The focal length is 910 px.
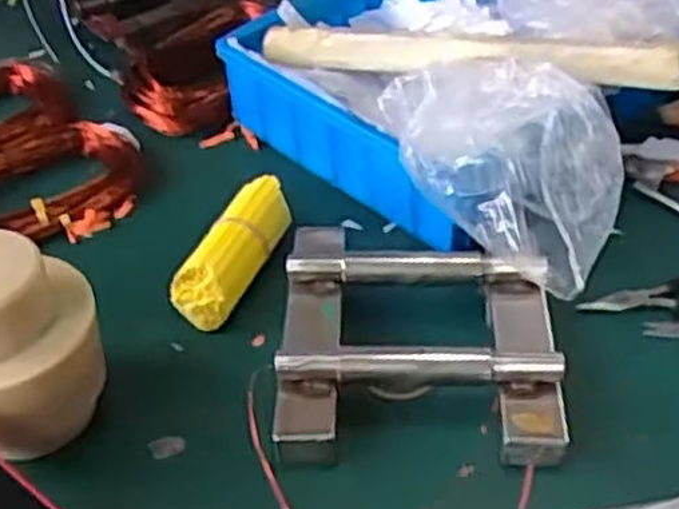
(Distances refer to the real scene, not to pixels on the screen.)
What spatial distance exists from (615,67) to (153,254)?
0.37 m

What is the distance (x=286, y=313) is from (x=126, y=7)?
42.3 centimetres

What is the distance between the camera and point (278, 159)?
0.76m

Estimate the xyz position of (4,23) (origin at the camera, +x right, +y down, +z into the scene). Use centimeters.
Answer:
(-33.9, -23.4, 93.9)

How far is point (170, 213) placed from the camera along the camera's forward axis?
730mm

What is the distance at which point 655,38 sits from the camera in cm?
68.1

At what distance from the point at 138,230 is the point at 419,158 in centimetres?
24.1

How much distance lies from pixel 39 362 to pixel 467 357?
0.25 meters

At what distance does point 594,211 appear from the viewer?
2.081ft

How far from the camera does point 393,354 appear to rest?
21.81 inches

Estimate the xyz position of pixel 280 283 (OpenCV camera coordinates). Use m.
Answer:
(-0.043, 0.021, 0.656)

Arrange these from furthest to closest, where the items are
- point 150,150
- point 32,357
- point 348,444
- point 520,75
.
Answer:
point 150,150 > point 520,75 > point 348,444 > point 32,357

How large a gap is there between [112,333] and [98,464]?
11.8 cm

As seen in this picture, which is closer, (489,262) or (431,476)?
(431,476)

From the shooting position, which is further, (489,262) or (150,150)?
(150,150)

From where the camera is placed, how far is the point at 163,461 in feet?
1.79

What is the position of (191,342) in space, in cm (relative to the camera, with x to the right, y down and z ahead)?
(-10.1, 6.0, 62.2)

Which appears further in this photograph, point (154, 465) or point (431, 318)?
point (431, 318)

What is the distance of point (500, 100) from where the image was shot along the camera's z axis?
0.68m

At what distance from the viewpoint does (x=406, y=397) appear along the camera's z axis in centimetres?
57.7

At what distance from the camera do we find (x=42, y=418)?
20.07 inches

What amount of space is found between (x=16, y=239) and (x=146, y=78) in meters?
0.35

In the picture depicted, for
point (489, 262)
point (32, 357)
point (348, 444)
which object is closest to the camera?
point (32, 357)
